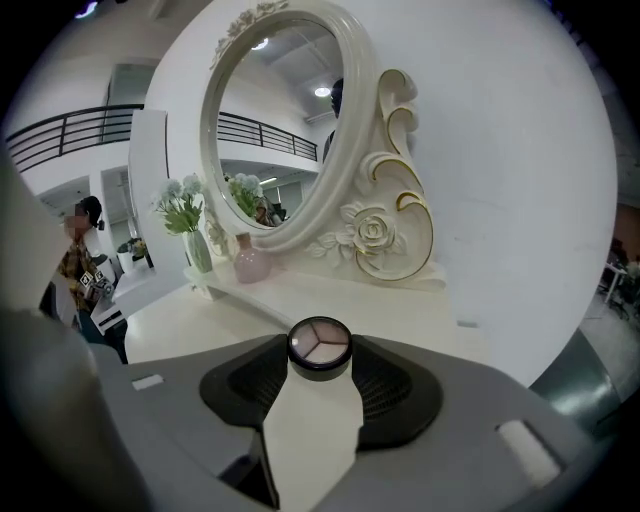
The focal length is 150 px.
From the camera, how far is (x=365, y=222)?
20.4 cm

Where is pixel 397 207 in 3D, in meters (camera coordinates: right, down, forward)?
(0.107, -0.071, 0.191)

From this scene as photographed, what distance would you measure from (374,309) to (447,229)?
7.31 inches

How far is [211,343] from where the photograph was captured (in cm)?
25.9

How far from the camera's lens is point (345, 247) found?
0.836 ft

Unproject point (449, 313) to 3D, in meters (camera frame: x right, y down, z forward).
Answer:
(0.174, 0.075, 0.160)

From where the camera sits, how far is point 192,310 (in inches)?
14.57

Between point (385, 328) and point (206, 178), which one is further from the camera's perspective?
point (206, 178)

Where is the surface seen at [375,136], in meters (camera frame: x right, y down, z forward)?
(0.074, -0.165, 0.165)

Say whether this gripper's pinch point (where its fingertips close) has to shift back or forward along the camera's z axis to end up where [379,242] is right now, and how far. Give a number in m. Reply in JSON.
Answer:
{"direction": "forward", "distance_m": 0.095}

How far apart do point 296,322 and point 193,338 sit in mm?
296

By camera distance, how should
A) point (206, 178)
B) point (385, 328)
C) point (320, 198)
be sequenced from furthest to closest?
1. point (206, 178)
2. point (320, 198)
3. point (385, 328)

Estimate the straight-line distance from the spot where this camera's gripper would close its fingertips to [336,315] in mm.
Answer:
97

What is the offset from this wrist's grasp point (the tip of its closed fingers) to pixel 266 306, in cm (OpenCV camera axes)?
(-8.2, 2.6, 12.5)

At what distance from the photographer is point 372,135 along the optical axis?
165mm

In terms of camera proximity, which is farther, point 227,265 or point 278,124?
point 278,124

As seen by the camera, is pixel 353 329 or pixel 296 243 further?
pixel 296 243

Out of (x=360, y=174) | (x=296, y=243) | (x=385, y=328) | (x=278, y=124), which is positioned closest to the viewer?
(x=385, y=328)

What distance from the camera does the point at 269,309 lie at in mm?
226

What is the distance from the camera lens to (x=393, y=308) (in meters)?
0.194

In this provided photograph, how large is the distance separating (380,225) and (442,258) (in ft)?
0.479

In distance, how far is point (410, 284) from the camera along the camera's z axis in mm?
215

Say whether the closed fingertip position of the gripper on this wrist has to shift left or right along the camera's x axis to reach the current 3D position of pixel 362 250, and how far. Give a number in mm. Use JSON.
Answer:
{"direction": "right", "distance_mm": 69}

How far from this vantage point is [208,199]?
377 millimetres

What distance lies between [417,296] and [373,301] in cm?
7.1

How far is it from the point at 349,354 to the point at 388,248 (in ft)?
0.533

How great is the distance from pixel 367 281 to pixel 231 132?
486.6cm
